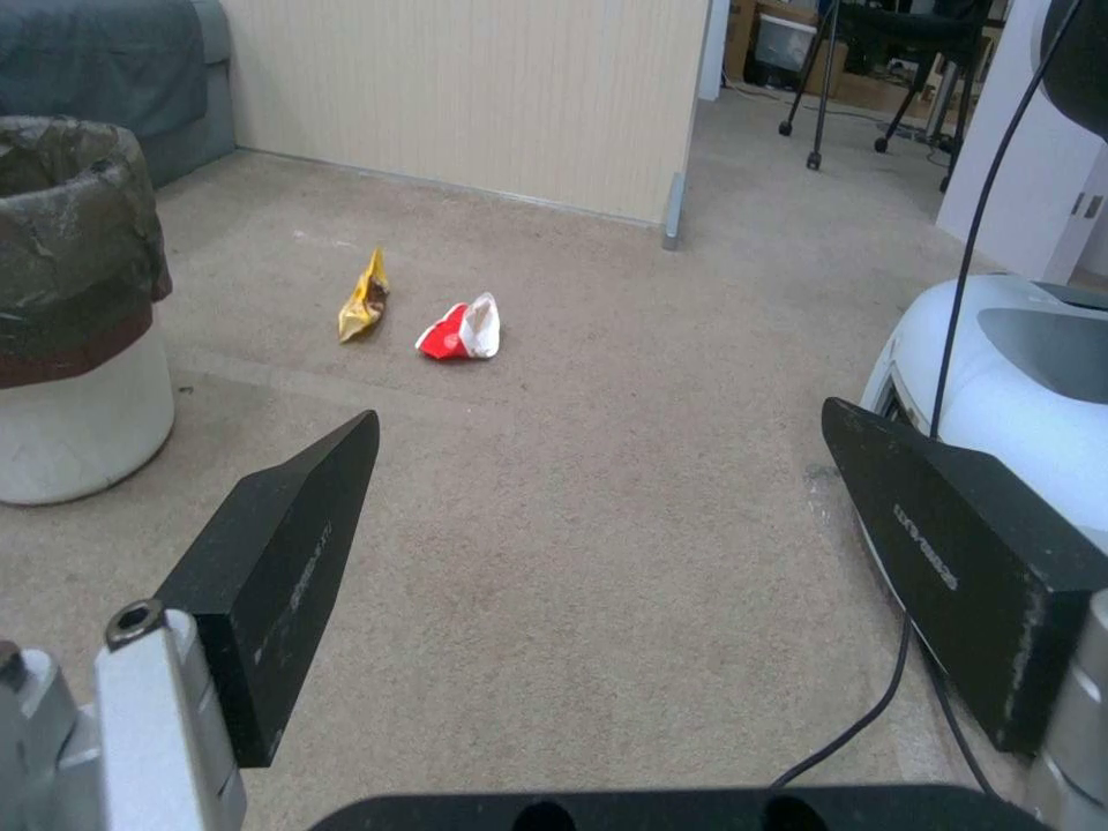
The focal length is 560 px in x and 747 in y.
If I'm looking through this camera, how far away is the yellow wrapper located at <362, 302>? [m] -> 0.978 metres
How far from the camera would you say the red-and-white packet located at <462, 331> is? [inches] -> 36.3 inches
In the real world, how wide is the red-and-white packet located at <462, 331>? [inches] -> 4.6 inches
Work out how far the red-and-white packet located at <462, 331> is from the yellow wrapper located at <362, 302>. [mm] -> 197 millimetres
